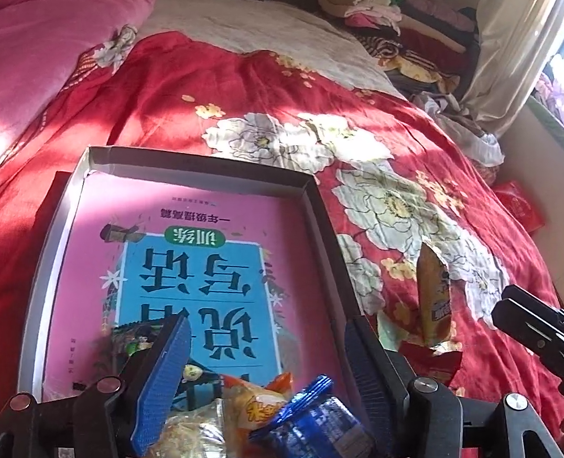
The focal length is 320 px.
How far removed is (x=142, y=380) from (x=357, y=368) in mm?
67

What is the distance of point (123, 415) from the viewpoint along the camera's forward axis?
0.208ft

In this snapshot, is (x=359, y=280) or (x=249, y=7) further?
(x=249, y=7)

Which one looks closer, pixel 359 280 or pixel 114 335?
pixel 114 335

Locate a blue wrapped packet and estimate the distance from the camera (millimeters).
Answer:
(320, 445), 144 millimeters

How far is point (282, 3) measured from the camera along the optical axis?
1504mm

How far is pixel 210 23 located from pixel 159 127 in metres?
0.666

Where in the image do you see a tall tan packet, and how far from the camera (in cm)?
(432, 298), 27.3 cm

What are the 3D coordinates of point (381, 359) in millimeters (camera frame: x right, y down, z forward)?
(30, 39, 88)

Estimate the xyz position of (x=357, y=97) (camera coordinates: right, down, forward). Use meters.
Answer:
(0.165, -0.284, 0.645)

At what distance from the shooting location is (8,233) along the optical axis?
0.187 m

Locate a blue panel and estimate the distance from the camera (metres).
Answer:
[194,267], 0.245 metres

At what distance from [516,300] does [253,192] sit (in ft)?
0.848

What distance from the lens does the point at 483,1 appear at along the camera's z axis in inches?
53.06

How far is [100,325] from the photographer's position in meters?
0.186

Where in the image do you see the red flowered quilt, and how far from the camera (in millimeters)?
[173,99], 383 millimeters

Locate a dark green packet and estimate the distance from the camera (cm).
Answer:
(131, 340), 17.0 cm

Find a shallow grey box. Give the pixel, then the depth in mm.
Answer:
(65, 215), 211 mm

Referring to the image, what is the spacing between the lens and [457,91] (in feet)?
5.133

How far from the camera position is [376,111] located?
61.2cm

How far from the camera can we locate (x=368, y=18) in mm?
1367

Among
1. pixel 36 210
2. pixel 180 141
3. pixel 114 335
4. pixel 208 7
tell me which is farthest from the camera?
pixel 208 7

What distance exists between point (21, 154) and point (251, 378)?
0.301 m
